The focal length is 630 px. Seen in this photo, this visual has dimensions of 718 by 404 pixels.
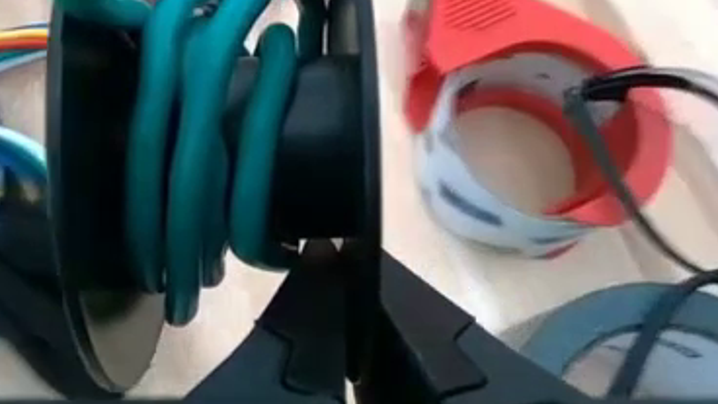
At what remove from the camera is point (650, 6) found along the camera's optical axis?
1.103 feet

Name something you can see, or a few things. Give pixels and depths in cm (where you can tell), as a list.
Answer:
- black plastic spool [94, 194]: 9.1 cm
- teal-green rubbery cord [213, 116]
- white ring [461, 188]
- thin dark cord [672, 143]

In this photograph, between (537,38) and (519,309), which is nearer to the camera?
(537,38)

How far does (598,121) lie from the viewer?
0.856 feet

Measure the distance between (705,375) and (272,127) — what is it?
0.169 metres

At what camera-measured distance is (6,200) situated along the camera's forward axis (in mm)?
257

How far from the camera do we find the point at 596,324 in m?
0.206

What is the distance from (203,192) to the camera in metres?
0.096

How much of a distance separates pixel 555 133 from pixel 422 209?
0.074 metres

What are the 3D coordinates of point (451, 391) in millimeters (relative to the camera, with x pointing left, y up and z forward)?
(-9, -18, 63)

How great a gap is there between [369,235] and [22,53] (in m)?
0.278

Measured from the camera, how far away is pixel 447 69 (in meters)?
0.248

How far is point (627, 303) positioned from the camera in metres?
0.209

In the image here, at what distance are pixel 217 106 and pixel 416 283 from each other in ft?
0.132

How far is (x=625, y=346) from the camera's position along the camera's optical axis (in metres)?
0.206

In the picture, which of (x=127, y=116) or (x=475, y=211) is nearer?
(x=127, y=116)

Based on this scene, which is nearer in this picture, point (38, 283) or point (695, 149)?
point (38, 283)

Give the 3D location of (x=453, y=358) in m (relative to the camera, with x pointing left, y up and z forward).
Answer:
(-0.010, -0.016, 0.069)
